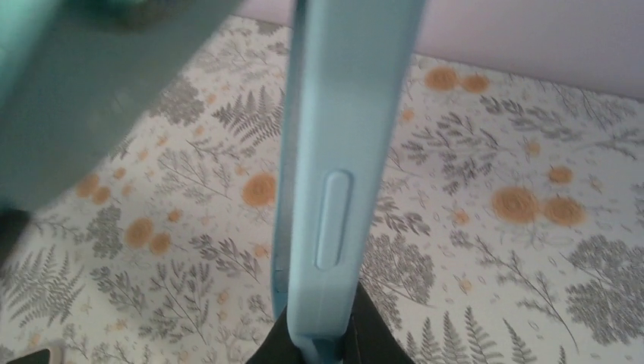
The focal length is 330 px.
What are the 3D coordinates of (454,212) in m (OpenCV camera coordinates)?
(0.133, 0.028, 0.330)

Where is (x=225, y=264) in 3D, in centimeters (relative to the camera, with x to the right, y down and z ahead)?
(-11.2, 9.0, 37.0)

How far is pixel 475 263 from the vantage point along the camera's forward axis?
304 mm

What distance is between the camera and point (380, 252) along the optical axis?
33.1 centimetres

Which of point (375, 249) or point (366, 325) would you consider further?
point (375, 249)

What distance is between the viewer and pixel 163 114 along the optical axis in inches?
20.17

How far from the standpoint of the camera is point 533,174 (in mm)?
326

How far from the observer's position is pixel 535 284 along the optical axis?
0.284 metres

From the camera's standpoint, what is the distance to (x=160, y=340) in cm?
35.0

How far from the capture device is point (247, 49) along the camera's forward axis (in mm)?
531

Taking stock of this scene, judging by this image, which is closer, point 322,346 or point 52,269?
point 322,346

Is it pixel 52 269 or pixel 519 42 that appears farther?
pixel 52 269

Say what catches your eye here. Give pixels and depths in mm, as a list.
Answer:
- phone case [342, 152]: 42 mm

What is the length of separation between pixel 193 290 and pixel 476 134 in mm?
362

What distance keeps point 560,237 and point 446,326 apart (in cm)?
13.3

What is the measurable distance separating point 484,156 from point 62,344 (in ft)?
1.725

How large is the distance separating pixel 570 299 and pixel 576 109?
200 millimetres

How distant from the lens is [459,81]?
1.305 ft
